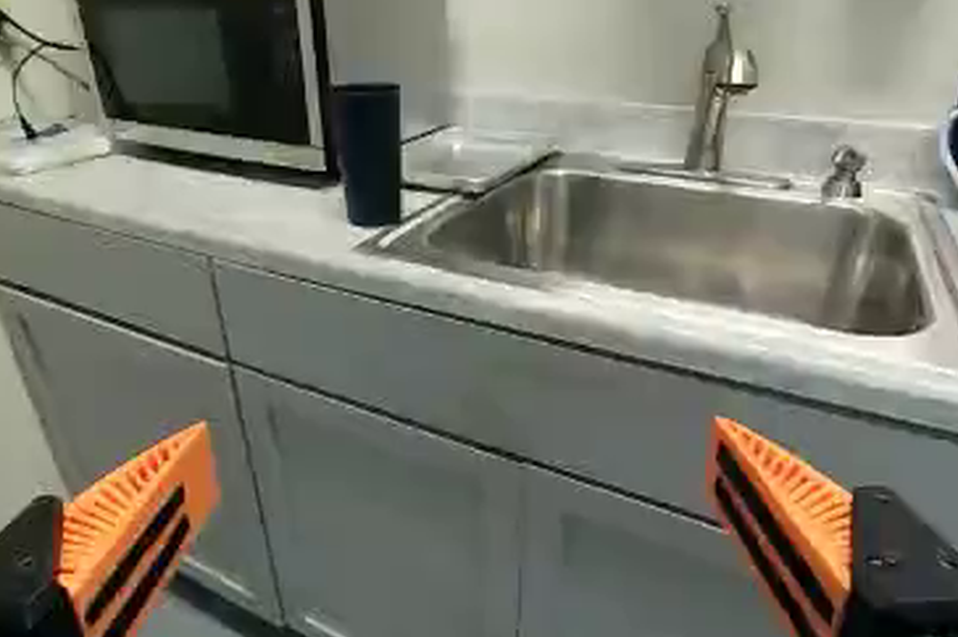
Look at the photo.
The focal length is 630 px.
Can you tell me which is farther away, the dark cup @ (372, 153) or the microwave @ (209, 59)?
microwave
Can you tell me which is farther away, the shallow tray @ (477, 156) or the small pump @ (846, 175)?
shallow tray
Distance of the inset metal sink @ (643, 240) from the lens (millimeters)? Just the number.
941
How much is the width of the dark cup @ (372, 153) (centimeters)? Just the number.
7.6
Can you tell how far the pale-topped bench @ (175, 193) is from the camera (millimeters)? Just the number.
876
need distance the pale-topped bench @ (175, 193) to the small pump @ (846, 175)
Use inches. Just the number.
35.9
